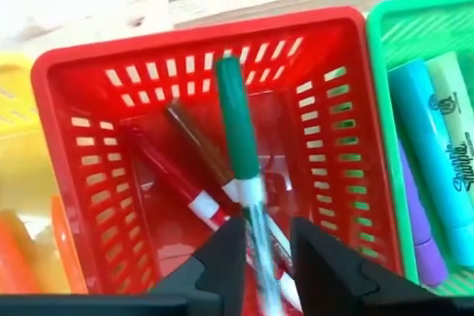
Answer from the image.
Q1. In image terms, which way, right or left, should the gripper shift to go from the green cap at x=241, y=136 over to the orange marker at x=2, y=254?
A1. left

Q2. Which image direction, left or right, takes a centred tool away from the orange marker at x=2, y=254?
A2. right

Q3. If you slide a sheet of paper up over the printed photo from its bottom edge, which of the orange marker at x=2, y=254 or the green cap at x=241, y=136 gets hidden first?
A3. the orange marker

